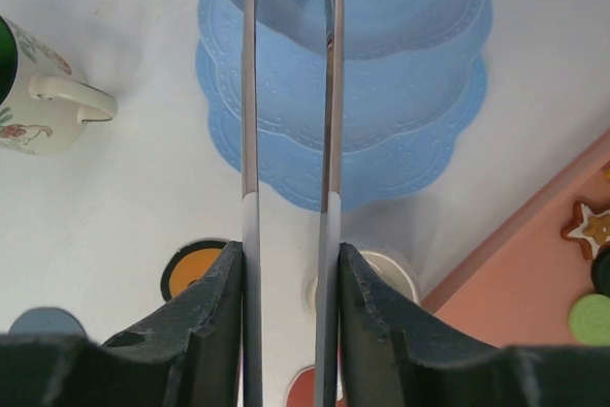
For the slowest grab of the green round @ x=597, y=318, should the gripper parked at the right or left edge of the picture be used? left
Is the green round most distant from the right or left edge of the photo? left
